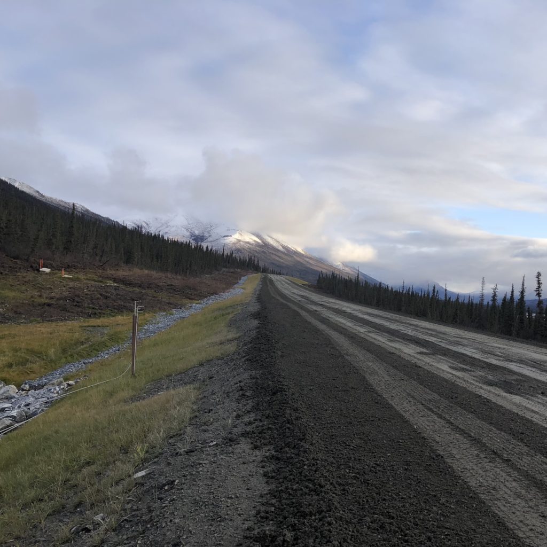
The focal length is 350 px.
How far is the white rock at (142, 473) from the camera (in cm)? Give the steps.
Edges: (133, 477), (152, 470)
Real size ≈ 30.1 cm
Size in pixels = √((152 - 133)² + (477 - 470)²) = 20 px
Distance from the camera = focal length × real size / size in pixels = 350 × 30.1 / 20 = 526.8 cm
